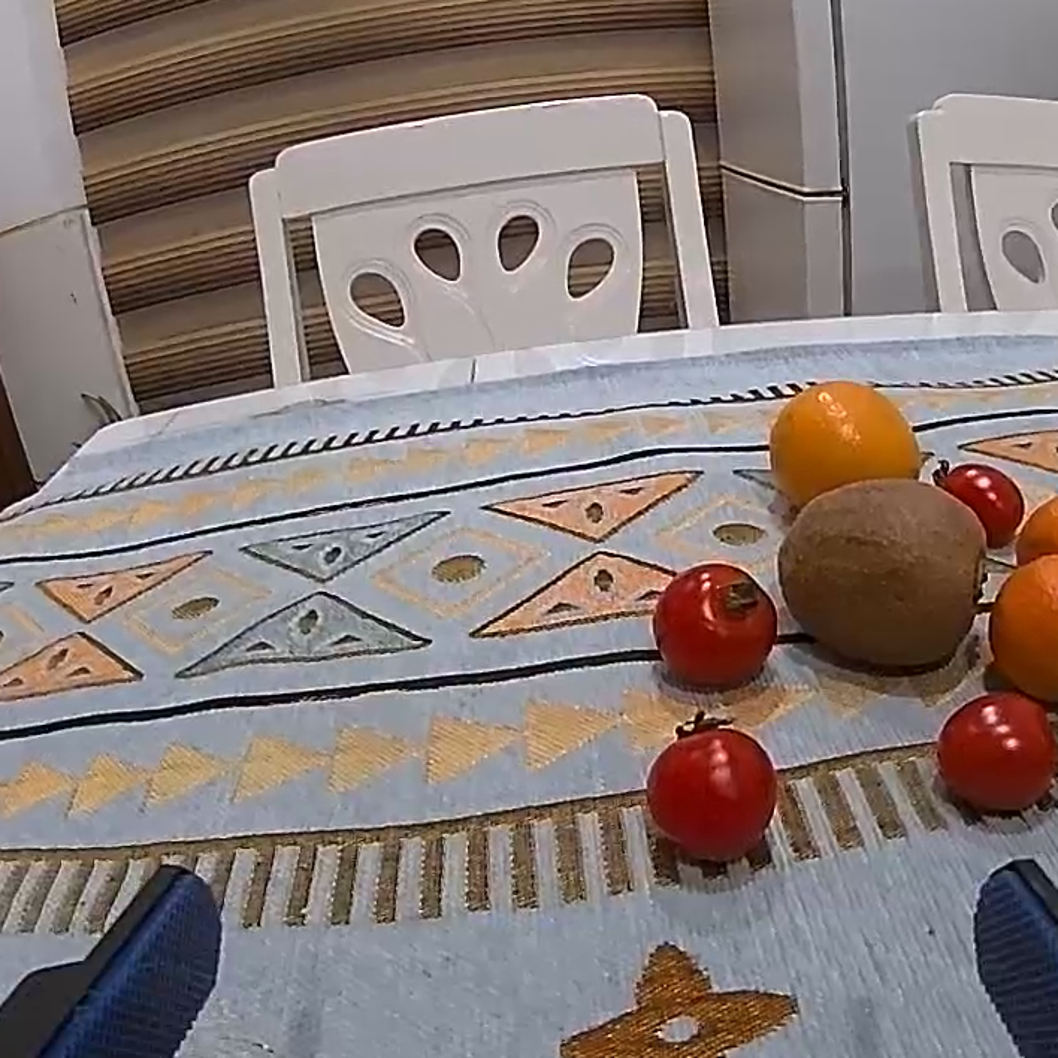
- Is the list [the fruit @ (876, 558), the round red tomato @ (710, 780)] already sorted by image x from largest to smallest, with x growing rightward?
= yes
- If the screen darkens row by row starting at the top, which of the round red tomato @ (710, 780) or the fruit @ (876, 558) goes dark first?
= the fruit
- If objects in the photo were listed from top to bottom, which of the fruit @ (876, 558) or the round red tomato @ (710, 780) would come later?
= the round red tomato
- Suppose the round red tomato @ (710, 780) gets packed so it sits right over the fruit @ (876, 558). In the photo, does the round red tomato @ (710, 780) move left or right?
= right
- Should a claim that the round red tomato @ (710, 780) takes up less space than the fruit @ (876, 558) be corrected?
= no
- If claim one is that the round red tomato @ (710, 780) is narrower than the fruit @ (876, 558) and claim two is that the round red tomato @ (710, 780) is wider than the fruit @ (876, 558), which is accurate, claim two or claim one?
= claim one
